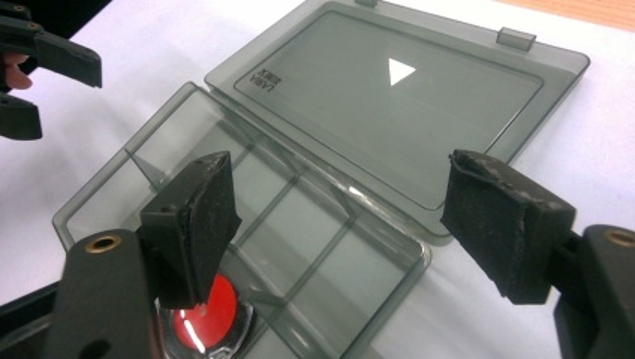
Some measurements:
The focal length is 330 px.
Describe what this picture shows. Black gripper fingers are over an open, see-through plastic box with dividers, which has a round object in one compartment and rests on a pale surface.
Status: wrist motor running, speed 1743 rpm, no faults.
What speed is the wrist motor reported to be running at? The wrist motor is running at 1743 rpm.
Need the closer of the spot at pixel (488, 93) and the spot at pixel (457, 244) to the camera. The spot at pixel (457, 244).
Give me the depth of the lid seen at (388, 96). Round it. 22 centimeters.
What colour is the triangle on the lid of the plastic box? White
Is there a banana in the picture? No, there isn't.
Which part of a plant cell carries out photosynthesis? The chloroplast
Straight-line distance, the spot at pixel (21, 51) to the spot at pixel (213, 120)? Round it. 13 centimeters.
